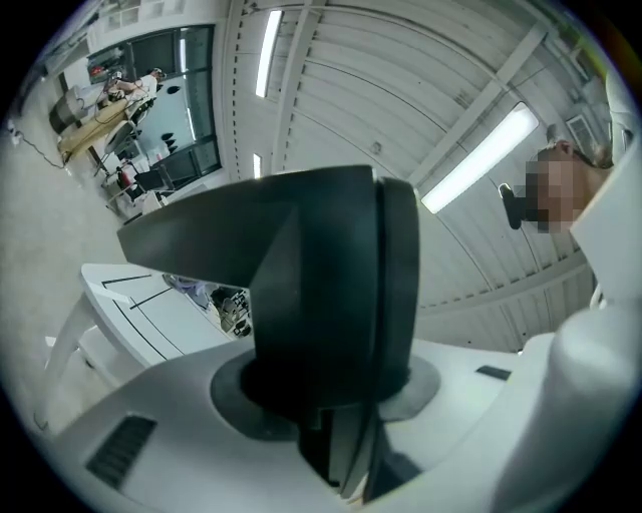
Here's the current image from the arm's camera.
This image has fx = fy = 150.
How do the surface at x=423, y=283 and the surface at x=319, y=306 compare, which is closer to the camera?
the surface at x=319, y=306

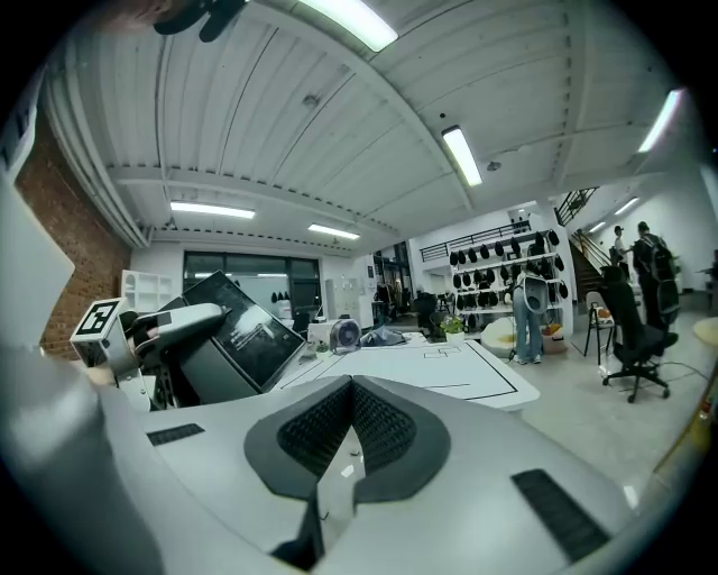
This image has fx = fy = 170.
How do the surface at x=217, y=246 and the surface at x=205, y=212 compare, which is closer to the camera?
the surface at x=205, y=212

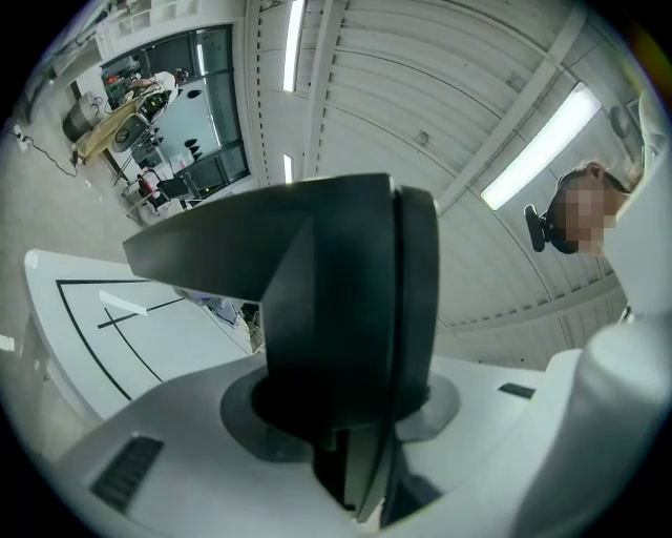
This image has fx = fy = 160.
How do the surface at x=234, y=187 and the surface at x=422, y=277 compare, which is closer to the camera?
the surface at x=422, y=277

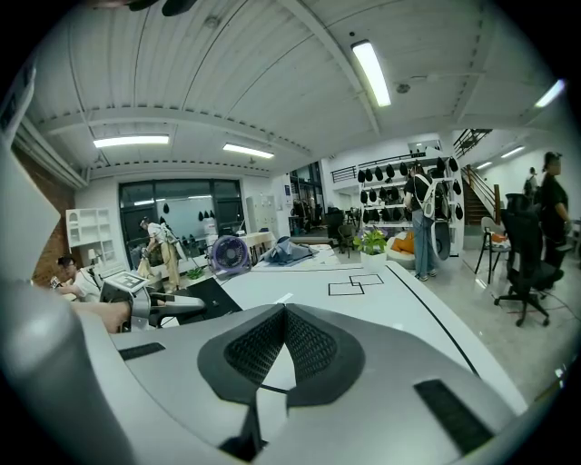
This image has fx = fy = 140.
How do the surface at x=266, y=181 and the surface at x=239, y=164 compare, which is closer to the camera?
the surface at x=239, y=164

